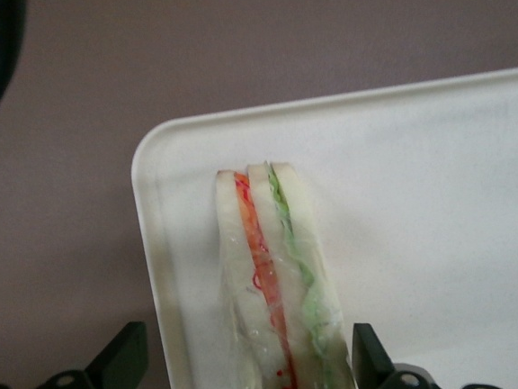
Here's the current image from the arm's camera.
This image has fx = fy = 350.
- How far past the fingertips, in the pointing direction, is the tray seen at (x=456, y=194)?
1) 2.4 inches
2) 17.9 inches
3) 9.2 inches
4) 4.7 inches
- 1) 2.4 inches
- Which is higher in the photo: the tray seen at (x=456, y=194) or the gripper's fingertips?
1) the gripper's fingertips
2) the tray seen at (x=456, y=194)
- 2) the tray seen at (x=456, y=194)
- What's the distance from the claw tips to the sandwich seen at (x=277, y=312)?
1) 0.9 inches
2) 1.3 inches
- 1) 0.9 inches
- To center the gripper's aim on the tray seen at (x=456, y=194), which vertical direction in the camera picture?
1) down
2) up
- 2) up
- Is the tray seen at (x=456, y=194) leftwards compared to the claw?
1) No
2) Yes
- 1) No
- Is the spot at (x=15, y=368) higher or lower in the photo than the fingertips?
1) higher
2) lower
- 2) lower
